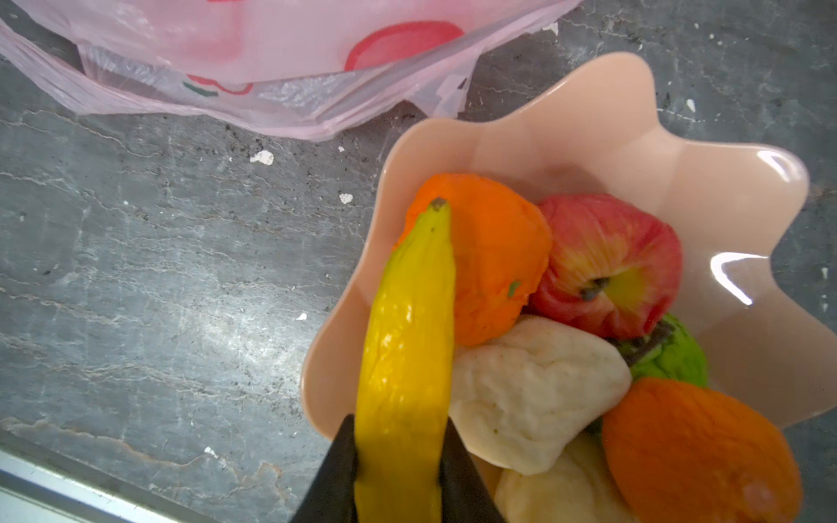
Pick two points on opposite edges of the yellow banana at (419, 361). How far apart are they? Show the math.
Actual span ≈ 2.4 cm
Edge pixels: (362, 357), (451, 364)
Apparent span = √((451 - 362)² + (364 - 357)²) = 89 px
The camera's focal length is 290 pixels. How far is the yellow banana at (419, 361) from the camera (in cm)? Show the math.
Depth = focal length · actual span / apparent span = 290 · 2.4 / 89 = 7.8 cm
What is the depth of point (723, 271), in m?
0.16
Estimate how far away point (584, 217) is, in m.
0.12
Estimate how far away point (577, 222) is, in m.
0.12
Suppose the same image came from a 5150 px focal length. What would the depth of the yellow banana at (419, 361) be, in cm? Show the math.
Depth = focal length · actual span / apparent span = 5150 · 2.4 / 89 = 138.9 cm
